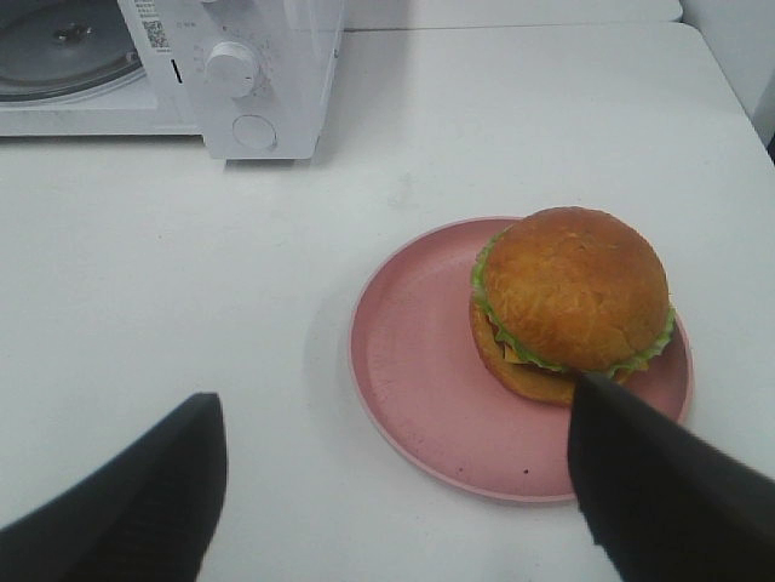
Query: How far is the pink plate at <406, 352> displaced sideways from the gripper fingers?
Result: 18 millimetres right
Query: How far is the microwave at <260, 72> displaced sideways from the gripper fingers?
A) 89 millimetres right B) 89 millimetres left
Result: B) 89 millimetres left
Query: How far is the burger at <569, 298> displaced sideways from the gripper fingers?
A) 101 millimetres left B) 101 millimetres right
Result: B) 101 millimetres right
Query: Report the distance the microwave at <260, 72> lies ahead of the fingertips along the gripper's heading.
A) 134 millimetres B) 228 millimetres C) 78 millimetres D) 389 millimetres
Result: D) 389 millimetres
